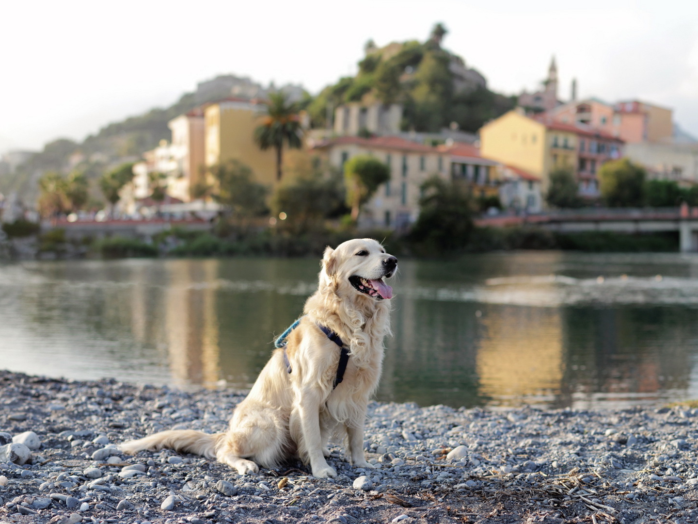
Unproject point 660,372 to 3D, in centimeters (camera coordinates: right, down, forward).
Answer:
(614, 218, 1322)

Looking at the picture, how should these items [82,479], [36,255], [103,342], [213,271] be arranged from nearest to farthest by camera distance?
[82,479] → [103,342] → [213,271] → [36,255]

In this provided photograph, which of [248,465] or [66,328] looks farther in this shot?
[66,328]

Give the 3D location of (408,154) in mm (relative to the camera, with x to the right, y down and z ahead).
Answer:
(6407, -11587, 72634)

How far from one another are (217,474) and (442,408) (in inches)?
176

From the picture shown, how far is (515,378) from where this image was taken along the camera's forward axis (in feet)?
41.4

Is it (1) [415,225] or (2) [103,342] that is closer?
(2) [103,342]

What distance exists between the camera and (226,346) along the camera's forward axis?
15823 millimetres

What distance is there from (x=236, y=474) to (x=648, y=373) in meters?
10.8

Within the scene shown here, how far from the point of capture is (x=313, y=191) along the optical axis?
183 ft

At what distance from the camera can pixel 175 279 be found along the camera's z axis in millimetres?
34891

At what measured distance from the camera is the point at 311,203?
56.1 meters

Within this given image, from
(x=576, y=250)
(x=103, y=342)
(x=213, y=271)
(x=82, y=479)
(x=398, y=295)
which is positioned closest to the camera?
(x=82, y=479)

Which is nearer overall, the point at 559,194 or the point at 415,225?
the point at 415,225

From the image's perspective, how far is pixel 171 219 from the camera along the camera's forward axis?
6233cm

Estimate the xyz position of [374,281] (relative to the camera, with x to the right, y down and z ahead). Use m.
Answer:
(0.18, 0.13, 4.64)

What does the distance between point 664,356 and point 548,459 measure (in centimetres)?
1101

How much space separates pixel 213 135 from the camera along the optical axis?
75.3 metres

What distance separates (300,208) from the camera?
55693 mm

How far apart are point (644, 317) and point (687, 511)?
62.7ft

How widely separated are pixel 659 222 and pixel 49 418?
222 feet

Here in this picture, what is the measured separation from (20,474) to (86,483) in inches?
20.1

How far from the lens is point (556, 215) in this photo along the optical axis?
221ft
